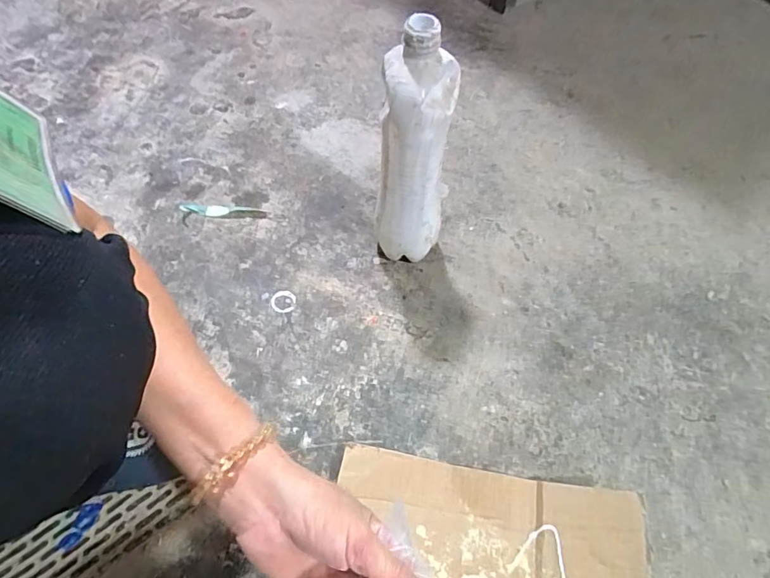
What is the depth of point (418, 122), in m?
0.468
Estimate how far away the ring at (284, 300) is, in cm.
57.8
